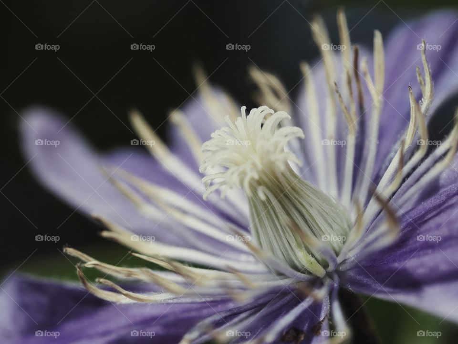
Operator: If I'm looking through this camera, how far away is the white flower core? Tell me briefly.
Robot: From the viewpoint of this photo, the white flower core is 9.1 centimeters away.
Operator: How long do you think the white flower core is? Tell me briefly.
Robot: Physically, the white flower core is about 1.6 centimeters in length.
